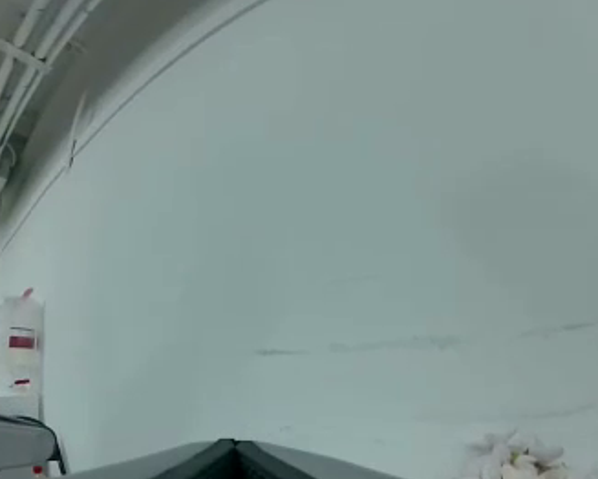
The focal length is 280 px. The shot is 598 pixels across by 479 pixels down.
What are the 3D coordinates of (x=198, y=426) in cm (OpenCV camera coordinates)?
(-18.9, 36.7, 43.6)

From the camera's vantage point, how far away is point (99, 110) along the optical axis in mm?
1318

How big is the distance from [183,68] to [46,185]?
1315mm

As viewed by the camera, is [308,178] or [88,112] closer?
[308,178]

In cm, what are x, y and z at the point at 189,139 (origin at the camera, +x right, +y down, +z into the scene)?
(-28.6, -28.4, 72.7)

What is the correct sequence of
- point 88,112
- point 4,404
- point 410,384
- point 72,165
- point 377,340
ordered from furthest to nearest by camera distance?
point 88,112 → point 72,165 → point 4,404 → point 377,340 → point 410,384

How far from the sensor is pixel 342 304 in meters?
0.421

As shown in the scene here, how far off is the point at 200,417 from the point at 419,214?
534 mm

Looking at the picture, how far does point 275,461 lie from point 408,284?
35.7cm

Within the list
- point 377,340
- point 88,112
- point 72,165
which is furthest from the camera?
point 88,112

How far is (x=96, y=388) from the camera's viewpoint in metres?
0.606

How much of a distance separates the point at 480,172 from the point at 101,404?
1033 mm

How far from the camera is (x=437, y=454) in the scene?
29.0cm

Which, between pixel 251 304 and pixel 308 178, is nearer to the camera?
pixel 251 304

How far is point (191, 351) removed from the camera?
1.659 ft

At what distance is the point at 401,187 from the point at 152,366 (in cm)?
62.8

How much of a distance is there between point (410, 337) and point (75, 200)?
4.495ft

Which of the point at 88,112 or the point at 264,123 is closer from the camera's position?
the point at 264,123

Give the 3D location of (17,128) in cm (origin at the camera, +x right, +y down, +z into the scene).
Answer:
(-276.2, -138.5, 199.4)

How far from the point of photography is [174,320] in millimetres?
551

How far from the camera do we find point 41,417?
71.9 centimetres

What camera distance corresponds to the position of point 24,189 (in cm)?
184.3

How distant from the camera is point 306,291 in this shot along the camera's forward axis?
0.451 m
